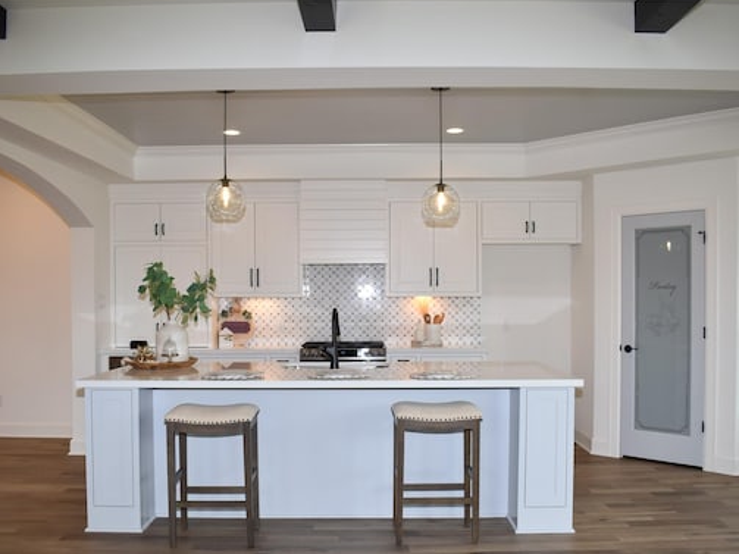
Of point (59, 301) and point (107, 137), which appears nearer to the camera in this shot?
point (107, 137)

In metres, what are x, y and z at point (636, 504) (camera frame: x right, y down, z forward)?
(1.81, 1.54, 3.98)

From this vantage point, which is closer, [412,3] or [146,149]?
[412,3]

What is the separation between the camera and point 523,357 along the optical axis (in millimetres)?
5964

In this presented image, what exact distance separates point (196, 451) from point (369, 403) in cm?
115

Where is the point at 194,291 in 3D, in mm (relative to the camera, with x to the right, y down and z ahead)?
(-1135, 95, 3791)

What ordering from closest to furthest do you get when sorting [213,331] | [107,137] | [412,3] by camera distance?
1. [412,3]
2. [107,137]
3. [213,331]

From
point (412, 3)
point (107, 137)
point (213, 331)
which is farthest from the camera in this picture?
point (213, 331)

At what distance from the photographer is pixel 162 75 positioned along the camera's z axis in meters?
2.82

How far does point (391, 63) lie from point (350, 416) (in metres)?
2.14

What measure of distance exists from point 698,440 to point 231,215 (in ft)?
13.5

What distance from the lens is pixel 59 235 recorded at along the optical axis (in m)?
5.84

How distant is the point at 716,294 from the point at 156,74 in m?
4.38

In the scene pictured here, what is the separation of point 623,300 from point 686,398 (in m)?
0.94

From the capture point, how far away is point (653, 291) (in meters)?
5.03

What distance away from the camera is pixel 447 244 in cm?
564

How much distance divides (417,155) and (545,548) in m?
3.42

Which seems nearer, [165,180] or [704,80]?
[704,80]

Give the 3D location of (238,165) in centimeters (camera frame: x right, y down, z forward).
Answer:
(-121, -103, 541)

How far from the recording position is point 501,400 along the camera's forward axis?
374 cm

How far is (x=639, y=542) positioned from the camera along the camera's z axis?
339cm

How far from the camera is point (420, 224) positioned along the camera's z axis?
5641 millimetres

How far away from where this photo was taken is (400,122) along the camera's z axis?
4.63 metres
